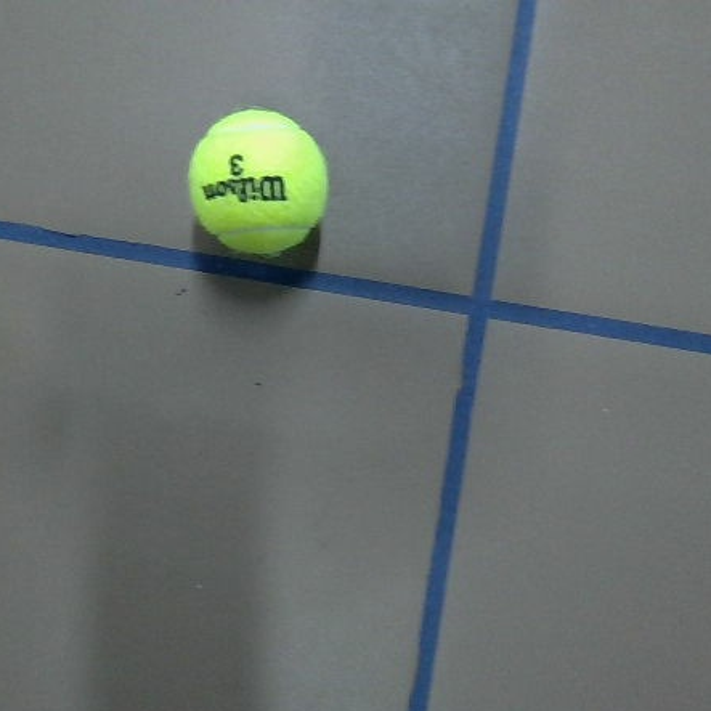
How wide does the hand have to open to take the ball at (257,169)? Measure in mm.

66

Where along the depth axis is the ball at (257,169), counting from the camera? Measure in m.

0.337

